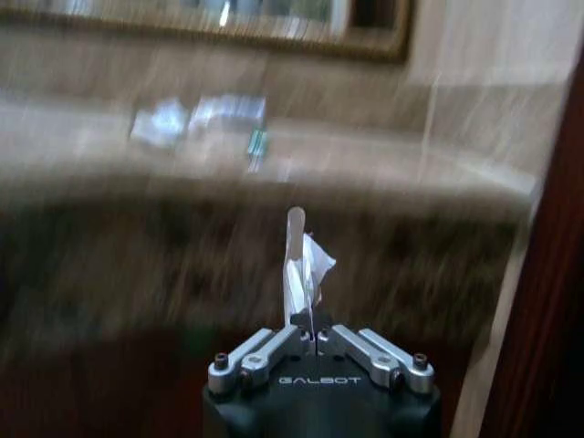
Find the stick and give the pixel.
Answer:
(296, 258)

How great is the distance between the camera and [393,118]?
2.245 ft
